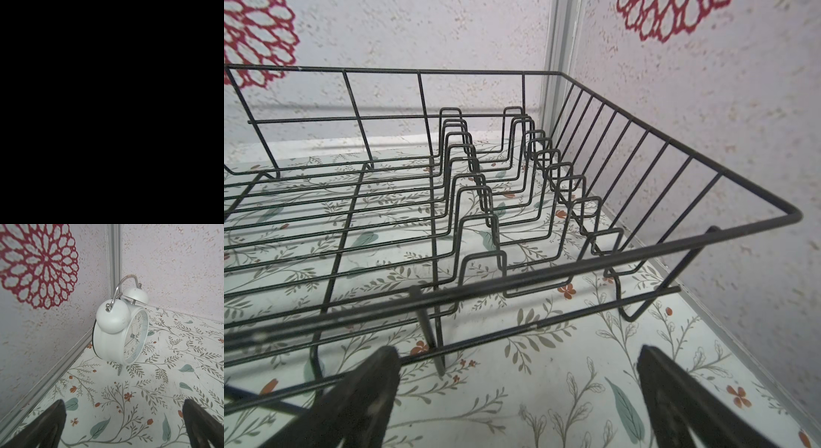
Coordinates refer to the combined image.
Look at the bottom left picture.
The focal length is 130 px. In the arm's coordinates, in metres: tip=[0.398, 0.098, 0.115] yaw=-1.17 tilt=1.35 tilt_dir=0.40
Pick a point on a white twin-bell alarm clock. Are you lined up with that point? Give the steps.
White twin-bell alarm clock: at (118, 334)
Going straight down, the gripper lands at: (128, 443)
Gap right in the image ~ -0.014 m
Gap up in the image ~ 0.096 m
Image right, in the arm's axes = (cos(yaw), sin(yaw)) = (cos(-1.17), sin(-1.17)) = (0.390, -0.921)
Image up, in the arm's axes = (-sin(yaw), cos(yaw)) = (0.921, 0.390)
Move = gap right * image right + gap up * image up = -0.014 * (0.390, -0.921) + 0.096 * (0.921, 0.390) = (0.083, 0.050) m
Goal = tip + move = (0.398, 0.098) + (0.083, 0.050) = (0.481, 0.148) m
Distance to move = sqrt(0.083**2 + 0.050**2) = 0.097 m
Lined up (within 0.02 m)? 0.097 >= 0.02, so no
